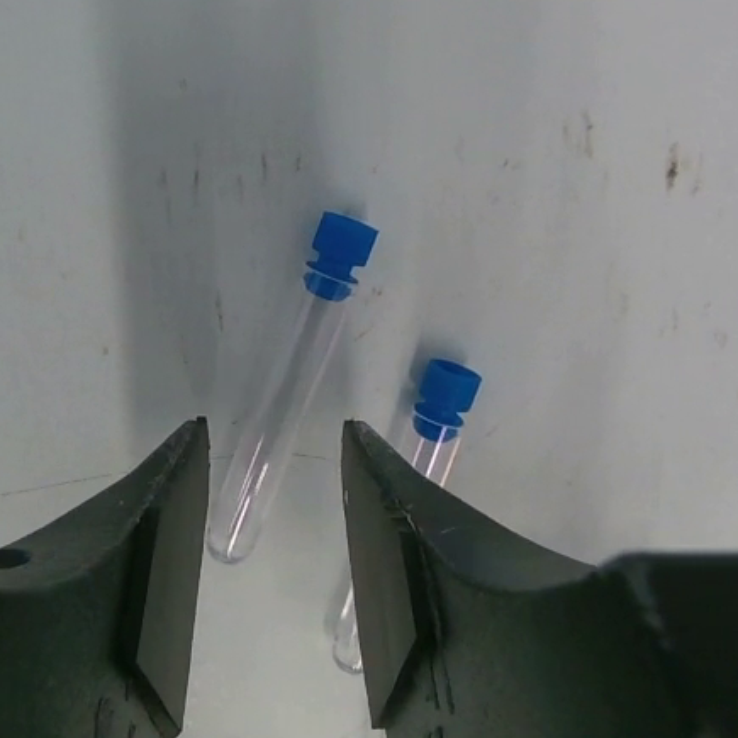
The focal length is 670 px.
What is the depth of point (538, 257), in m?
0.15
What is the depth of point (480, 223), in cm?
14.6
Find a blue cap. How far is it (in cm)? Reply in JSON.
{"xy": [345, 240], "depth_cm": 13.8}
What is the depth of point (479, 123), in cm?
13.9
